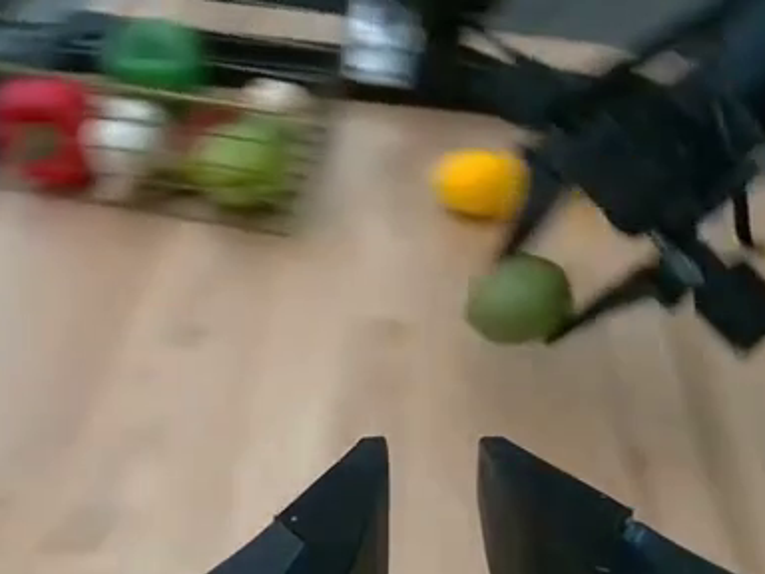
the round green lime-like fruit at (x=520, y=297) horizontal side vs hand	Right.
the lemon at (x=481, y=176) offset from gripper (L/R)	Right 7.0 centimeters.
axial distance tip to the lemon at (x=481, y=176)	43.7 centimeters.
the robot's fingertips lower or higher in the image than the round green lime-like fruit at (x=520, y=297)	Lower.
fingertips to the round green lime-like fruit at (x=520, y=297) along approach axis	23.4 centimeters.
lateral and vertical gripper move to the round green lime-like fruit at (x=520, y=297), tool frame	Right 6.4 centimeters / down 2.7 centimeters.
